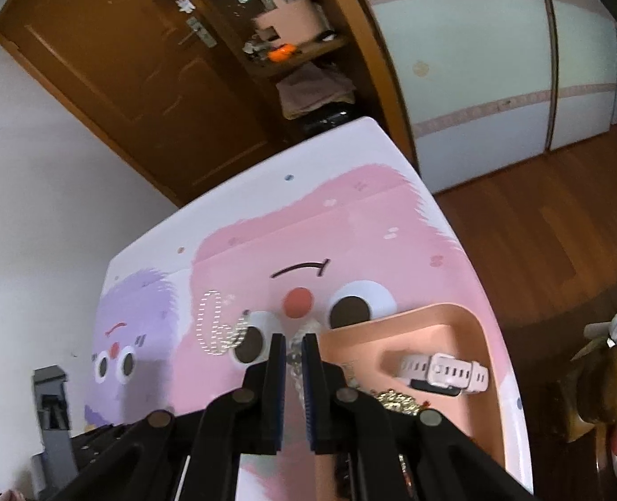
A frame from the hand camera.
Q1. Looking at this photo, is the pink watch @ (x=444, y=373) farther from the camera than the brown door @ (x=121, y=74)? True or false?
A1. false

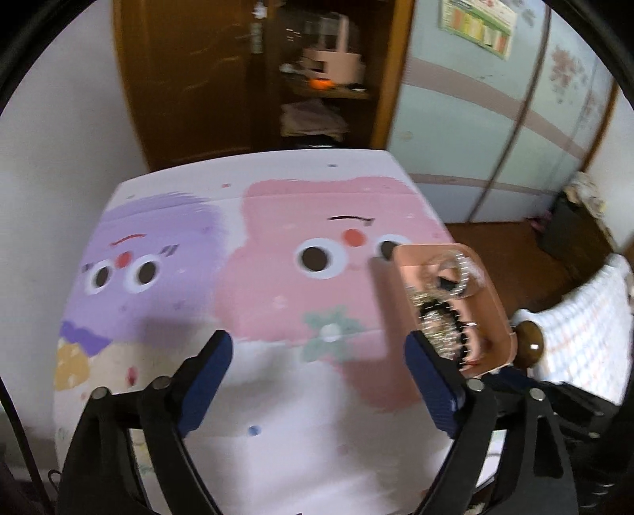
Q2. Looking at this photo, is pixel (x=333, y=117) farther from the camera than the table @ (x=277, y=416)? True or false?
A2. true

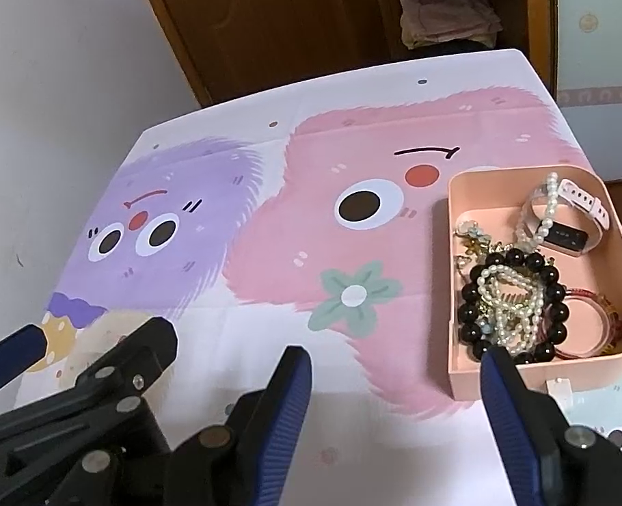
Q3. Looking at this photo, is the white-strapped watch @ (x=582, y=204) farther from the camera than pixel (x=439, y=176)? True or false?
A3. false

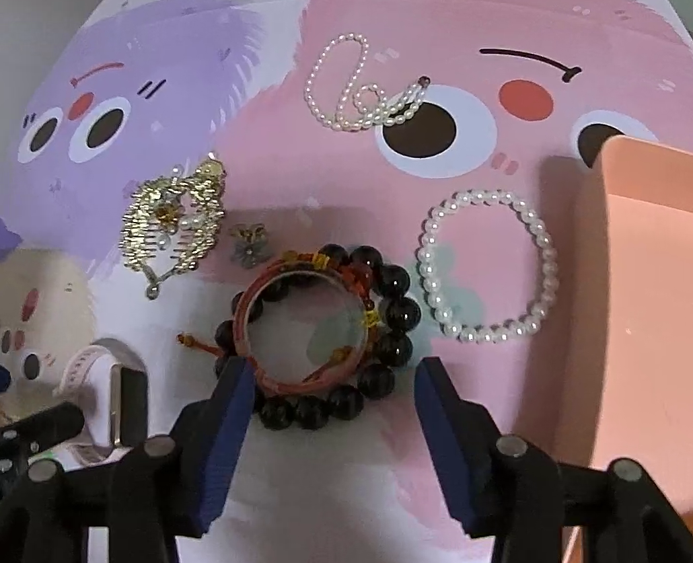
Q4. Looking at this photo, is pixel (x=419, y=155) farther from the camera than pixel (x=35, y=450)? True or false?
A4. true

